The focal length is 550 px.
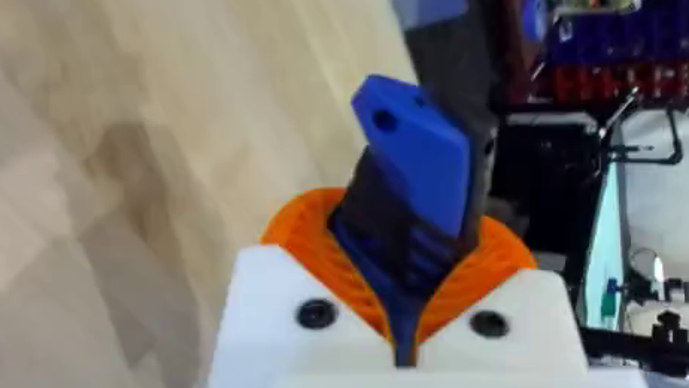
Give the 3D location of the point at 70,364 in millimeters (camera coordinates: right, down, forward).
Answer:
(-119, 74, 255)

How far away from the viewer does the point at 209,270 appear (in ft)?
1.058

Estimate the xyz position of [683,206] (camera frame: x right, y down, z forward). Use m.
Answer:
(1.864, 0.073, 2.858)

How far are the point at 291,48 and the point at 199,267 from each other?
0.160 metres

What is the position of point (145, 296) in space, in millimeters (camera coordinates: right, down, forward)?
(-99, 51, 286)

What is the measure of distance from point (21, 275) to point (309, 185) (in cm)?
20.1

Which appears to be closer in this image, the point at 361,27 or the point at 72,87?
the point at 72,87

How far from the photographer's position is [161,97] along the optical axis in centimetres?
28.7

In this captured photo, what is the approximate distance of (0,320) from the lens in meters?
0.228

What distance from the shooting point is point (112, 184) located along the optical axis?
0.267 m

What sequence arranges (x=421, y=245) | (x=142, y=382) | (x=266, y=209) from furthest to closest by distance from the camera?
1. (x=266, y=209)
2. (x=142, y=382)
3. (x=421, y=245)

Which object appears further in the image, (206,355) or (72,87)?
(206,355)

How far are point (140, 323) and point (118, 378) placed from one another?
0.086 ft

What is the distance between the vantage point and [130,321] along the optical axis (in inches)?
11.01

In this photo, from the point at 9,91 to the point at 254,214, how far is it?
0.156 metres

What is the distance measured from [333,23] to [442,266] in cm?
30.1

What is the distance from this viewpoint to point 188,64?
0.989 feet

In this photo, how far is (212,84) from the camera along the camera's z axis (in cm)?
31.7

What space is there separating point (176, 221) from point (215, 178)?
3.5 cm

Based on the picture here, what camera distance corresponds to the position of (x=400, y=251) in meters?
0.169

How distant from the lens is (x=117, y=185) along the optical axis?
26.8 cm

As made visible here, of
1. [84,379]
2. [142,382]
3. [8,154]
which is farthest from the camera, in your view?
[142,382]

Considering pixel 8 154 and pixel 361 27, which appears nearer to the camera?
pixel 8 154
